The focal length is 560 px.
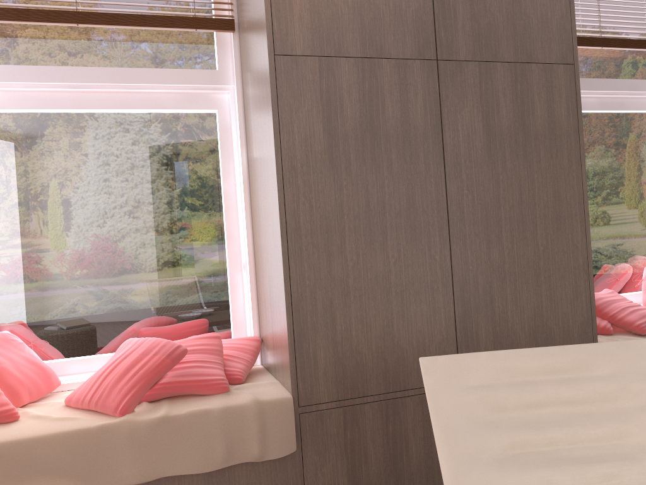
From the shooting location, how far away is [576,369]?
1.51 meters

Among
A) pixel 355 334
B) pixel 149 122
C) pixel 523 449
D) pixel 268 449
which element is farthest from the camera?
pixel 149 122

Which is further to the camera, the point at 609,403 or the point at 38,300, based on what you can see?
the point at 38,300

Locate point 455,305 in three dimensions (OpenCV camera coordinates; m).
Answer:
(0.54, 0.26, 2.29)

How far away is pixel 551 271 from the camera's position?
243cm

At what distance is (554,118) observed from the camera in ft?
8.02

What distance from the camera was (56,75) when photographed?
2.46m

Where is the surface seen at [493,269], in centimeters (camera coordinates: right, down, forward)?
(71, 11, 234)

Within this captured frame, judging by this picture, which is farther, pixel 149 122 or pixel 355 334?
pixel 149 122

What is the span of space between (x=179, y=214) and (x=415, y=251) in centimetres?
116

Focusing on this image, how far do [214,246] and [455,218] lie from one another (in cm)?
116

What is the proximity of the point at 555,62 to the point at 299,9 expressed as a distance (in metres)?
1.16

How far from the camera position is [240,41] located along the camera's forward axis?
2.64 metres

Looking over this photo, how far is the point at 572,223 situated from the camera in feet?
8.08

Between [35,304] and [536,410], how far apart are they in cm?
211

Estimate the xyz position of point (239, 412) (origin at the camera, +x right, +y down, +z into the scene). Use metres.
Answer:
(-0.30, 0.61, 2.01)

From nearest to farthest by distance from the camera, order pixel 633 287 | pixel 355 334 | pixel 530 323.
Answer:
pixel 355 334, pixel 530 323, pixel 633 287

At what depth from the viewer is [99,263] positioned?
8.43 feet

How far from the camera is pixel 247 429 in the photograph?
6.59ft

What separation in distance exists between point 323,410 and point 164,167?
1.36 meters

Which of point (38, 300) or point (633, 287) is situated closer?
point (38, 300)

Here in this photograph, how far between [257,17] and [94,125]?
940mm

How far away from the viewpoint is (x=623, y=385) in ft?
4.86
